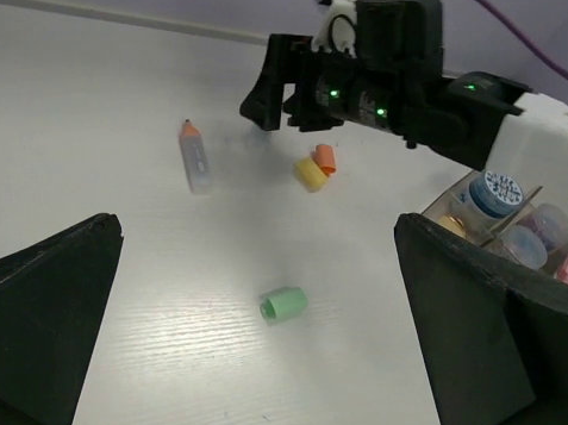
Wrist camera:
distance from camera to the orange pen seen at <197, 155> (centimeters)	53.0
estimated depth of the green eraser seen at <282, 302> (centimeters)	46.0
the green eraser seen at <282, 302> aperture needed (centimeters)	2.9
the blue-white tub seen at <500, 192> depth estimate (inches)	23.6
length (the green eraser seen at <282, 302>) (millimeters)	48
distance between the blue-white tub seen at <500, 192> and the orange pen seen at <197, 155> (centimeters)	39.0
